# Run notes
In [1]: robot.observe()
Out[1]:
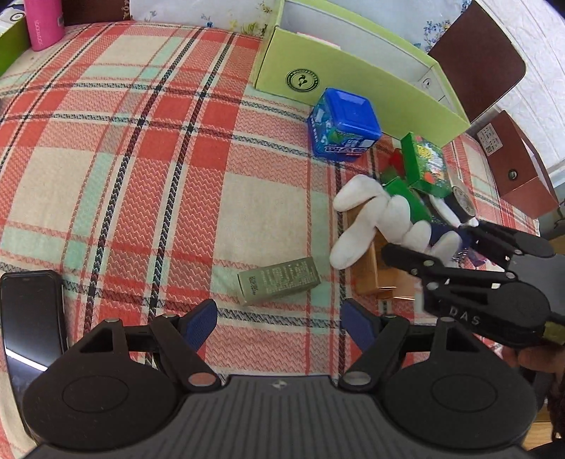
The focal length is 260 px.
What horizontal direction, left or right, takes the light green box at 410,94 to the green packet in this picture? left
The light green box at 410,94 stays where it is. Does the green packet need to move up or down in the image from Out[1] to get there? up
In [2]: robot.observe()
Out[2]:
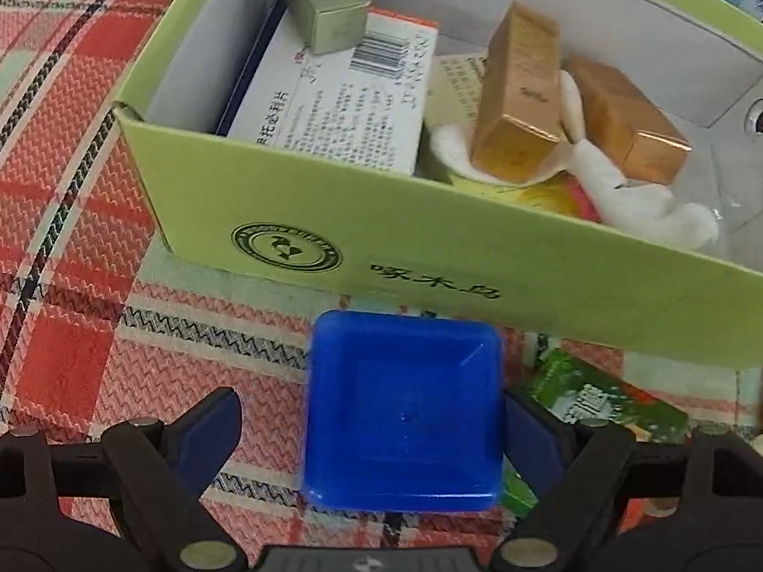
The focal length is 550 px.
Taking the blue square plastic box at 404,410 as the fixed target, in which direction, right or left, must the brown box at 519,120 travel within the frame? left
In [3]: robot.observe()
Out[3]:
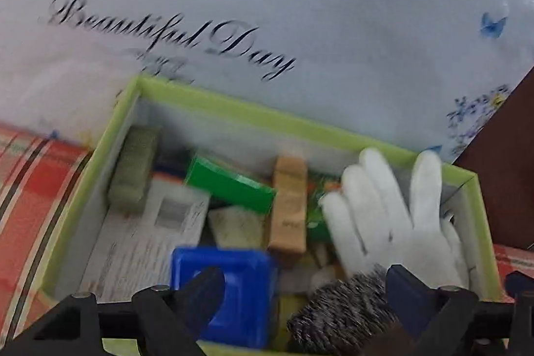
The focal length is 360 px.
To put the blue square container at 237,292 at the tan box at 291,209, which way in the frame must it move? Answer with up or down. up
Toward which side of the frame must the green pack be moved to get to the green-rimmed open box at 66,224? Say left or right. left
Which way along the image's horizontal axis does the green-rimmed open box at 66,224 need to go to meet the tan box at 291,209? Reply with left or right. right
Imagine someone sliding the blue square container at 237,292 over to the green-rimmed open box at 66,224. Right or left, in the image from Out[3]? left
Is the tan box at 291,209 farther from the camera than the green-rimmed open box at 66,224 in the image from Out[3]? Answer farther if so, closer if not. farther
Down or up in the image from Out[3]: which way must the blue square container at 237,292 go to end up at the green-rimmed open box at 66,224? up
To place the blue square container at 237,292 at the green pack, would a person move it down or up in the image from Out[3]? up
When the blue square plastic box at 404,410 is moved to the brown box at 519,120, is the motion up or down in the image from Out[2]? up
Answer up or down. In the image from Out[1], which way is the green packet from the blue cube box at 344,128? down
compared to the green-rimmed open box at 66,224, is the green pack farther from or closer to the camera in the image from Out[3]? farther
